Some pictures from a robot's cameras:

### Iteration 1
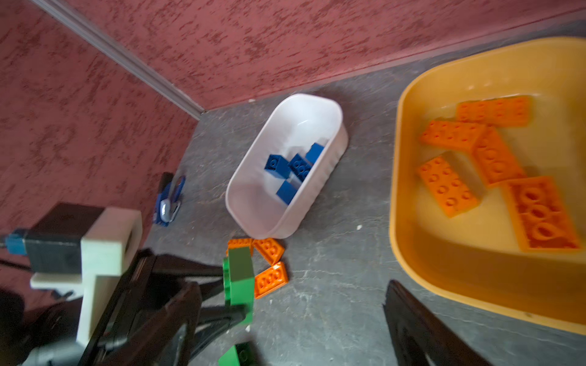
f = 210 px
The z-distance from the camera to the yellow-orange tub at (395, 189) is 22.8 centimeters.
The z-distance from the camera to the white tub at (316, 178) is 32.0 centimeters.

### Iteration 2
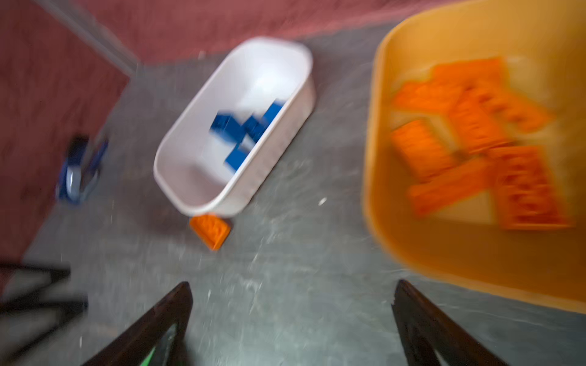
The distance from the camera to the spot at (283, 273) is 23.9 centimeters.
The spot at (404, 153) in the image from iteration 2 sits 21.6 centimeters from the camera.
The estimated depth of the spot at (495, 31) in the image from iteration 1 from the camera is 30.8 centimeters.

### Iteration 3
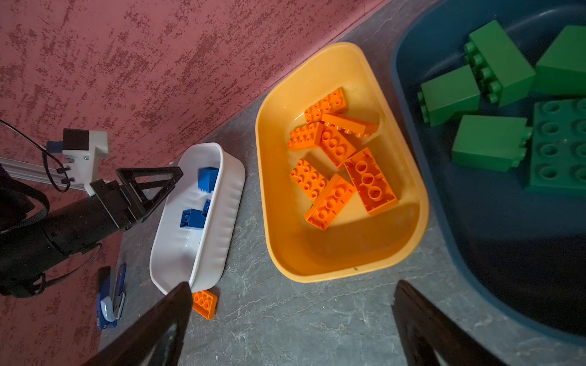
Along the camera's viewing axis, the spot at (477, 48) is 18.6 centimeters out.
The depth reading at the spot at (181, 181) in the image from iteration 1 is 65.5 centimeters.

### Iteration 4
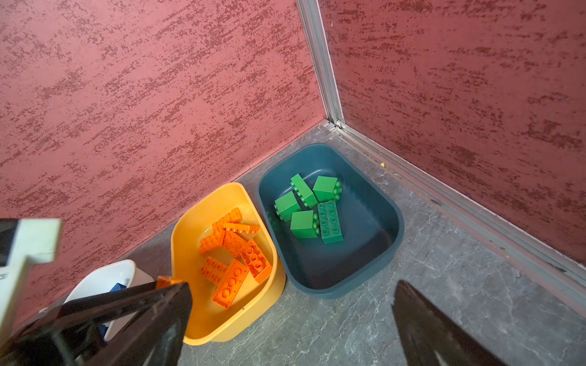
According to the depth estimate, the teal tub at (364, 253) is 30.3 centimeters from the camera.
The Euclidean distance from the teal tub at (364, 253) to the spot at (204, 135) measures 40.8 centimeters.
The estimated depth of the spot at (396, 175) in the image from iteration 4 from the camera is 39.8 centimeters.
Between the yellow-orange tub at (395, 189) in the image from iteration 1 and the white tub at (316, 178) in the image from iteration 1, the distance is 12.1 centimeters.
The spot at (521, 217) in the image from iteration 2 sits 16.3 centimeters from the camera.
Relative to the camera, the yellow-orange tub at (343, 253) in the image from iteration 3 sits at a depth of 24.0 centimeters.
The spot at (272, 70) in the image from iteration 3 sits 41.6 centimeters from the camera.
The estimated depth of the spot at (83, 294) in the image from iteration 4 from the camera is 41.0 centimeters.
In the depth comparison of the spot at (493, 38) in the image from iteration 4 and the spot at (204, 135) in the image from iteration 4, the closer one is the spot at (493, 38) in the image from iteration 4.
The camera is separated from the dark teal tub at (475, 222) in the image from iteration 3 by 17.9 centimeters.
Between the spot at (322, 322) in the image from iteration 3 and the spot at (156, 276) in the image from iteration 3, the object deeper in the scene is the spot at (156, 276) in the image from iteration 3.
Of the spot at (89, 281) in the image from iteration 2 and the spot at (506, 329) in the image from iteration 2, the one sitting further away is the spot at (89, 281) in the image from iteration 2.
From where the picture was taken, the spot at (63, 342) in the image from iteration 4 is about 13.2 centimeters away.
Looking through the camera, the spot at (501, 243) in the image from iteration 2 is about 17.5 centimeters away.
